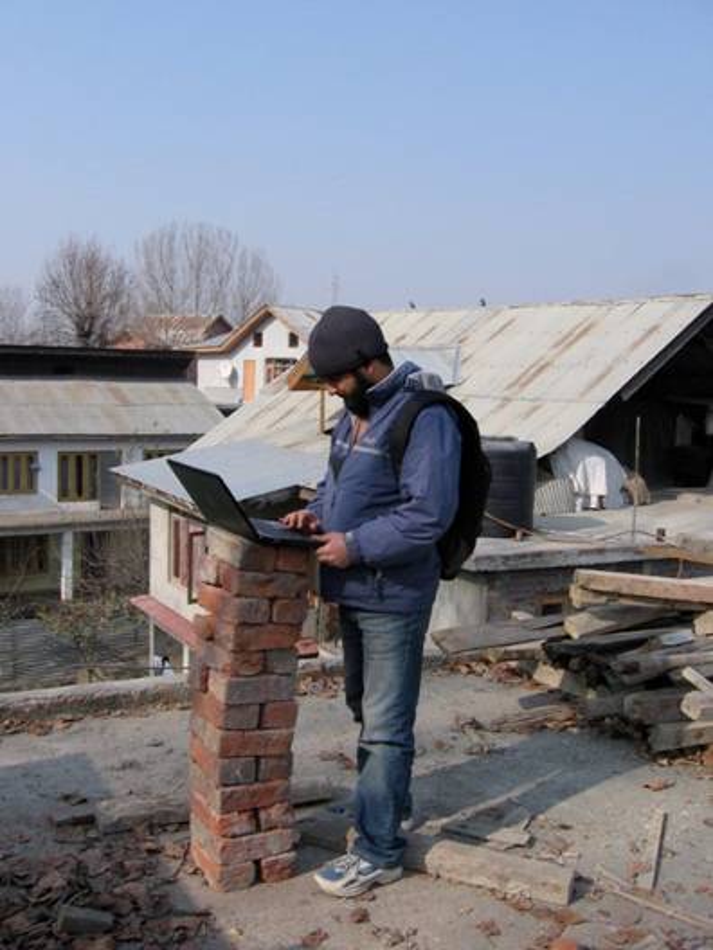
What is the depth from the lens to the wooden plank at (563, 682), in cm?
641.4
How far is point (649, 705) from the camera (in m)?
5.56
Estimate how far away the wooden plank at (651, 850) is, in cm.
447.1
